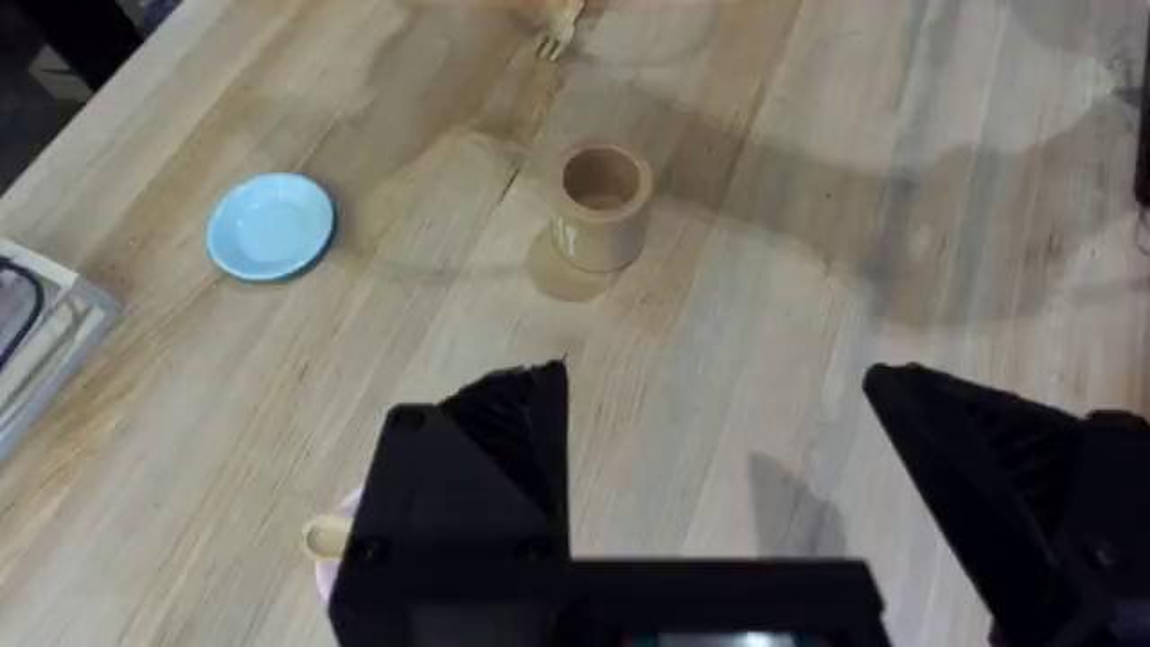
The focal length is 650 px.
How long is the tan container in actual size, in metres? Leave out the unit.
0.076

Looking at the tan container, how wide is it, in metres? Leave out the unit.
0.053

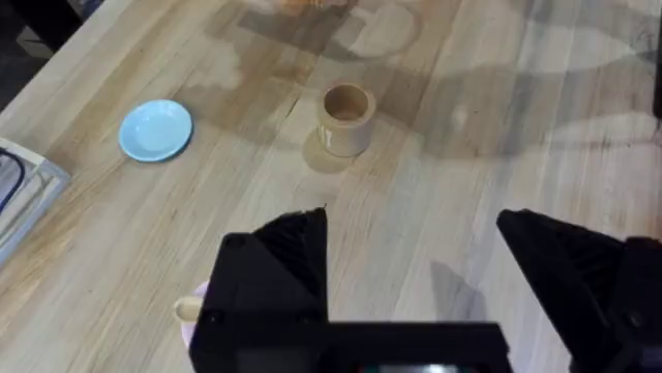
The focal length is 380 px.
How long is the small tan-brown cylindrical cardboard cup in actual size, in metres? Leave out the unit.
0.075

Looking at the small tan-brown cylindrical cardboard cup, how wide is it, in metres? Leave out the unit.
0.051

